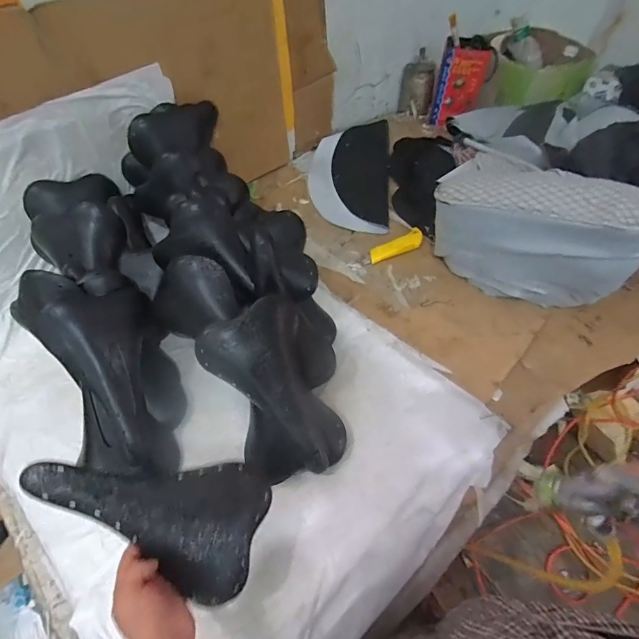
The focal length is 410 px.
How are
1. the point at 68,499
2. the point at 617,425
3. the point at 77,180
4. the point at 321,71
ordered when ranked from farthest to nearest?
the point at 617,425 → the point at 321,71 → the point at 77,180 → the point at 68,499

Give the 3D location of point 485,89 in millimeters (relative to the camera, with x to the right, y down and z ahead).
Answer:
(460, -636, 1120)

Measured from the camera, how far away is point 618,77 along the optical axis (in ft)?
3.229

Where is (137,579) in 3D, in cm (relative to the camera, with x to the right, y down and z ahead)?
(-18.6, 26.5, 41.2)

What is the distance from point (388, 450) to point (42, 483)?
1.434 feet

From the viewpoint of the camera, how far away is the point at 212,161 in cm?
75.7

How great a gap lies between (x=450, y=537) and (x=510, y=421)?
0.203 metres

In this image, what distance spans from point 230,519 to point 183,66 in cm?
76.6

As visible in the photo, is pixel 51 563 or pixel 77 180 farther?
pixel 77 180

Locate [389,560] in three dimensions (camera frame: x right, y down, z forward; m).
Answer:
(0.095, 0.328, 0.552)

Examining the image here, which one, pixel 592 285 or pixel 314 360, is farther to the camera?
pixel 592 285

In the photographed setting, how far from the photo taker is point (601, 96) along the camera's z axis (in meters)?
0.999

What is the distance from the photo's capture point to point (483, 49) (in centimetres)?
101.0

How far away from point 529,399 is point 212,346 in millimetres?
514

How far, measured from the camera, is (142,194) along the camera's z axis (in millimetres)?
764

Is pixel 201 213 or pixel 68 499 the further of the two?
pixel 201 213

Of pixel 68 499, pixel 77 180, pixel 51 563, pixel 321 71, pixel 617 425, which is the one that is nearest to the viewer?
pixel 68 499

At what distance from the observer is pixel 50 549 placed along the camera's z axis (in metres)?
0.567

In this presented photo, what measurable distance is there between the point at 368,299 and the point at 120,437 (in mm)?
480

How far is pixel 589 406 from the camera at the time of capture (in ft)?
3.842

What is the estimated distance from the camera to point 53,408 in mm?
678

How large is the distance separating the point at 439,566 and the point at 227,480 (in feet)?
1.168

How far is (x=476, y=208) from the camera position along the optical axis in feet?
2.282
